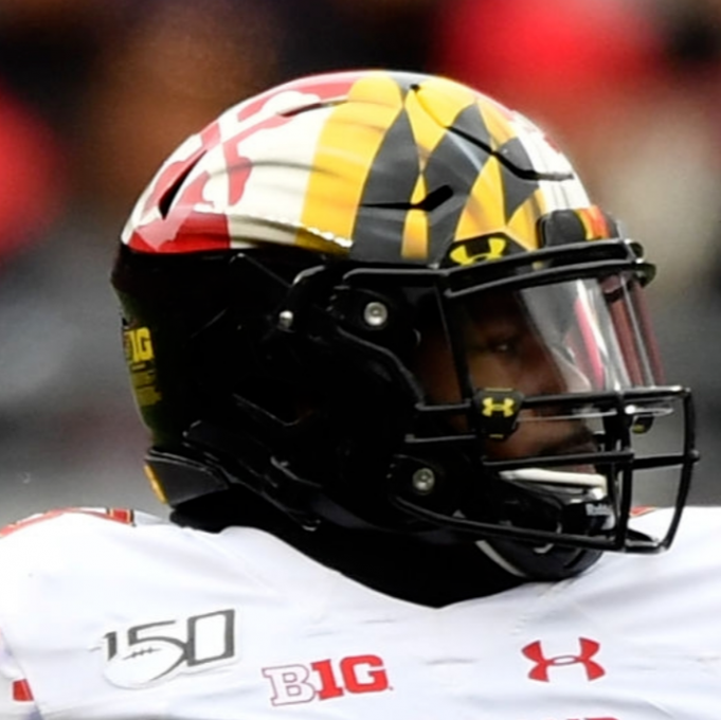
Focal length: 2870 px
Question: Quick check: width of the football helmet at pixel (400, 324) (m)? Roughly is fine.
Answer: My estimate is 0.3 metres.

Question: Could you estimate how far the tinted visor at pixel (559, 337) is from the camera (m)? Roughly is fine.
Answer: Depth: 1.6 metres.

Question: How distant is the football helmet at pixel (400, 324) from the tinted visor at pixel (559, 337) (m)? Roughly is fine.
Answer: I'd say 0.1 metres.

